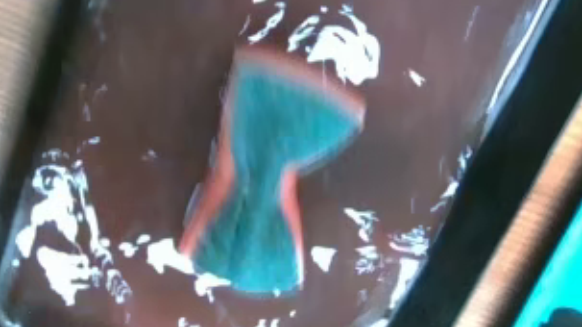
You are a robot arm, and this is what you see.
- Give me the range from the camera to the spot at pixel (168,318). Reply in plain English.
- The spot at pixel (168,318) sits 11 in from the camera.
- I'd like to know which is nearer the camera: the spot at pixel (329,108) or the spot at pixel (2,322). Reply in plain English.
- Of the spot at pixel (329,108) and the spot at pixel (2,322), nearest the camera position is the spot at pixel (329,108).
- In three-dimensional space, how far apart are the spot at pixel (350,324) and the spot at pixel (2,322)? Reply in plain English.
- distance from the spot at pixel (350,324) to the spot at pixel (2,322) is roughly 6 in
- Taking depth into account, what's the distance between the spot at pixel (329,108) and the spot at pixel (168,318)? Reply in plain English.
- The real-world distance between the spot at pixel (329,108) and the spot at pixel (168,318) is approximately 5 in.
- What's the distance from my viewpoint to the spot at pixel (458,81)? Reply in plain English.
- The spot at pixel (458,81) appears at a camera distance of 10 in.
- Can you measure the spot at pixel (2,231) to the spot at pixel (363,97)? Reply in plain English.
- As the crow flies, the spot at pixel (2,231) to the spot at pixel (363,97) is 7 in.
